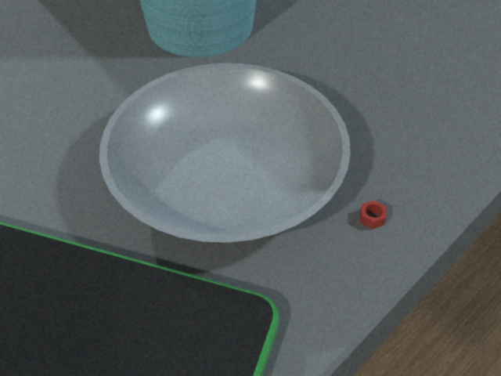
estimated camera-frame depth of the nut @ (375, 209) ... 27.6 centimeters.
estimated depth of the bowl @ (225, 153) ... 29.4 centimeters.
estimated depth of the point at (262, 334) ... 23.2 centimeters.
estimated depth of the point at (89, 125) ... 31.1 centimeters.
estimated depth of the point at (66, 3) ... 37.4 centimeters.
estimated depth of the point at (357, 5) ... 37.2 centimeters.
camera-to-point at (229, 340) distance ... 23.1 centimeters.
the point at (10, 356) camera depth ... 22.7 centimeters.
